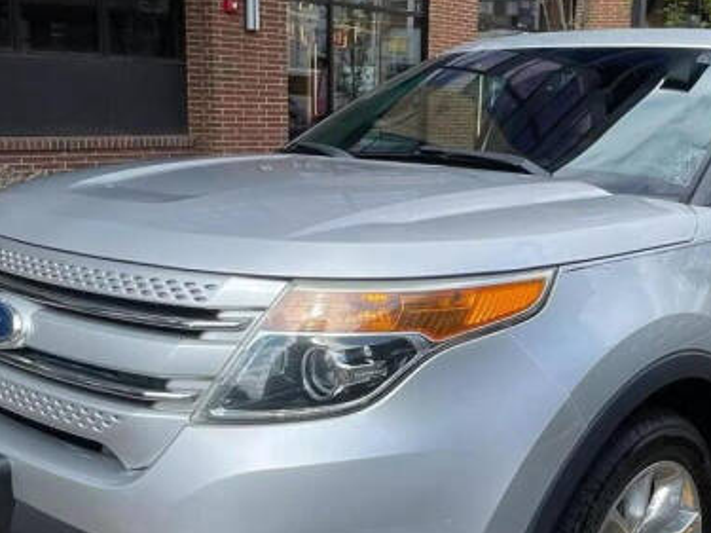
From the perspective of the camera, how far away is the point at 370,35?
1273 cm

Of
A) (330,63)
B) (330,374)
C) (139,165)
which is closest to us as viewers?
(330,374)

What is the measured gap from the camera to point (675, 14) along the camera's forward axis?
39.4ft

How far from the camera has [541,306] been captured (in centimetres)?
195

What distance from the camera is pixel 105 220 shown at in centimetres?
220

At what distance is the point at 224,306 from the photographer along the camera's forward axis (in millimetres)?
1872

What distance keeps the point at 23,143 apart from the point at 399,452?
8.56 metres

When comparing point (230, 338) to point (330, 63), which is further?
point (330, 63)

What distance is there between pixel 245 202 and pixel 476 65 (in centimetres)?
155

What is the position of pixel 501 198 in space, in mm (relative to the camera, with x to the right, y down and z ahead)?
(364, -169, 2344)

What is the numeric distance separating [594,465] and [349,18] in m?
11.0

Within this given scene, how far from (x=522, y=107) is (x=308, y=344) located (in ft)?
5.33

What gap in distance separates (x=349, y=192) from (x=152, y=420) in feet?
2.58

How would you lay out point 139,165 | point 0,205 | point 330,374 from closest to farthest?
1. point 330,374
2. point 0,205
3. point 139,165

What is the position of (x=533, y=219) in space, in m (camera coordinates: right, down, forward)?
(0.41, -0.11, 2.16)

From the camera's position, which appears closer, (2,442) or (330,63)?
(2,442)

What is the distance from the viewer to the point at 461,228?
204 cm

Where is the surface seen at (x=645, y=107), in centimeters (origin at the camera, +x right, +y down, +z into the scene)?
(89, -49, 285)

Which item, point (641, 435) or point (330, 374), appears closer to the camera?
point (330, 374)

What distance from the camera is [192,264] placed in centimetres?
194

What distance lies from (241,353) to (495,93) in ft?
5.88

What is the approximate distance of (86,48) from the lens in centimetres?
1008

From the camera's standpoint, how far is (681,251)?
90.3 inches
